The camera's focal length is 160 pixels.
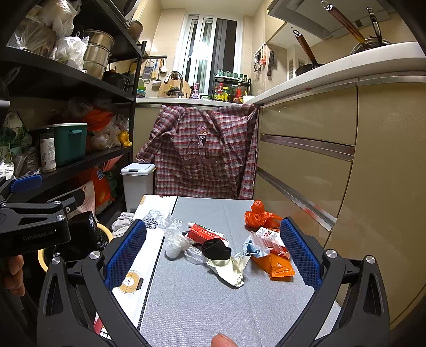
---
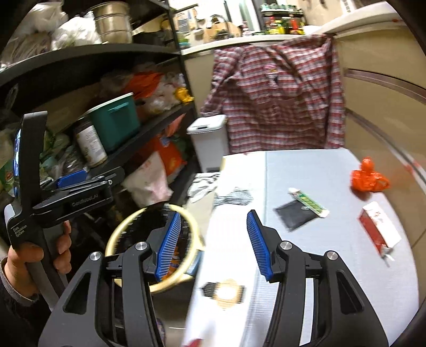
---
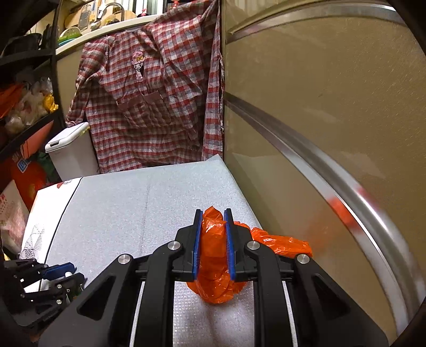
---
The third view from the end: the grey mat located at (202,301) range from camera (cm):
24.0
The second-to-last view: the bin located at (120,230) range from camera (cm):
42.5
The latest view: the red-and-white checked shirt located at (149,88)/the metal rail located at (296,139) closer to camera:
metal rail
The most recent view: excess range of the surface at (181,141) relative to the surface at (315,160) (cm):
57.9
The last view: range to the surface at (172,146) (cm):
75.7
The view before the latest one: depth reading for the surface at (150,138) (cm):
59.6
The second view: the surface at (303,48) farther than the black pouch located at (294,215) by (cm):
20.0
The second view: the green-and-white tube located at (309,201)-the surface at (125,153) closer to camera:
green-and-white tube located at (309,201)
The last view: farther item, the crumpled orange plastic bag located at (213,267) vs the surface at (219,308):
surface at (219,308)
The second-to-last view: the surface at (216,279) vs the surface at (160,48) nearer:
surface at (216,279)
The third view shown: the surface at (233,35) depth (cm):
27.2
